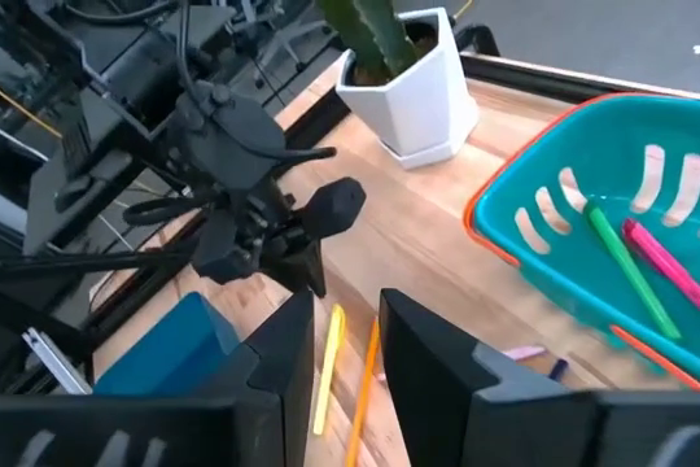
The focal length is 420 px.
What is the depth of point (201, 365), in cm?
55.2
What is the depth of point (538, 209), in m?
0.377
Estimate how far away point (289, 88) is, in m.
3.131
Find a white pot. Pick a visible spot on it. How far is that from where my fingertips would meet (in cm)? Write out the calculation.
Where the fingertips would meet: at (351, 305), depth ≈ 10.9 cm
White pot: at (420, 90), depth ≈ 45.2 cm
Forward = object depth − fingertip depth = 45.2 − 10.9 = 34.3 cm
Right of the fingertips ≈ 10.8 cm
Down from the fingertips ≈ -17.3 cm
Total distance = √(forward² + right² + down²) = √(34.3² + 10.8² + (-17.3)²) = 39.9 cm
